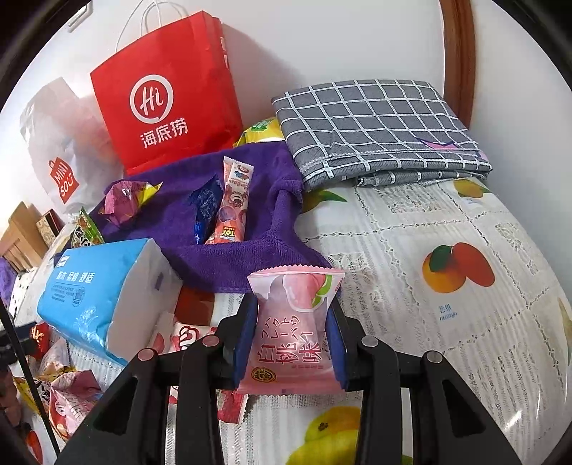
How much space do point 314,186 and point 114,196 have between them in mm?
247

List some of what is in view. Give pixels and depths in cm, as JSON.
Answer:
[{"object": "tablecloth", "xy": [429, 233], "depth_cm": 18.0}, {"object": "blue tissue pack", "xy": [104, 290], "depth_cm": 10.0}, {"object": "pink peach-flavour snack packet", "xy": [293, 322], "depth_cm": 10.2}, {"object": "pink stick packet", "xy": [231, 204], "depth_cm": 19.9}, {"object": "red paper bag", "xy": [168, 93], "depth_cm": 23.4}, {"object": "dark blue packet", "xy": [206, 204], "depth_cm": 18.2}]

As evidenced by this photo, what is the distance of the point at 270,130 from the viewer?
30.4cm

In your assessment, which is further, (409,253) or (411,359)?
(409,253)

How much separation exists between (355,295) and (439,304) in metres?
0.066

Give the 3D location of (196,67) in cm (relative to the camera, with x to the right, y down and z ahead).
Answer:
(-13.2, -24.8, 21.5)

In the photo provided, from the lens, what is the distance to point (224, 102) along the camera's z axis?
27.0 centimetres

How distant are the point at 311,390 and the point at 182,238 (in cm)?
19.3

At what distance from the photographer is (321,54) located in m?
0.290

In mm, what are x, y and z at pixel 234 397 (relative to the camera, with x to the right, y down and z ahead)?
(-31, 86, 98)

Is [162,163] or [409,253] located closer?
[409,253]

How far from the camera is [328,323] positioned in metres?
0.099

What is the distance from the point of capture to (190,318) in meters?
0.149

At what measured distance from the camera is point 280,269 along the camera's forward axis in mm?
116

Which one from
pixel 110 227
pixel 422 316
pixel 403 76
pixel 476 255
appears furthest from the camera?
pixel 403 76

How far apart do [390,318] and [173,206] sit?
280mm

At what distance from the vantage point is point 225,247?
148mm

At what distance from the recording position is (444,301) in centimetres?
12.9
